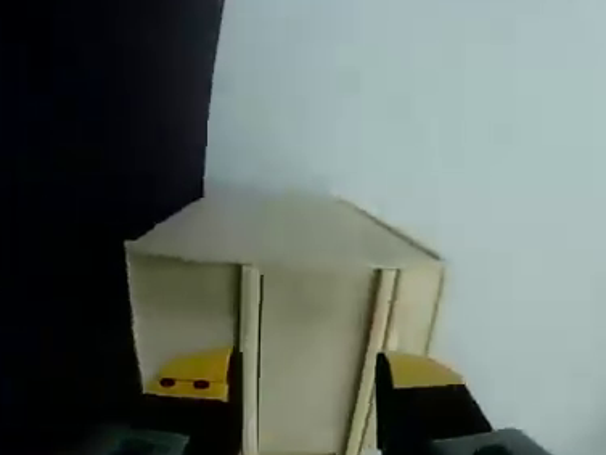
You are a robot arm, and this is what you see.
**Under 0.4 m from the camera, pixel x=233, y=126?**
Yes.

**Under 0.7 m from the camera, pixel x=389, y=44?**
Yes.

**Under 0.43 m from the camera, pixel x=196, y=163?**
Yes.

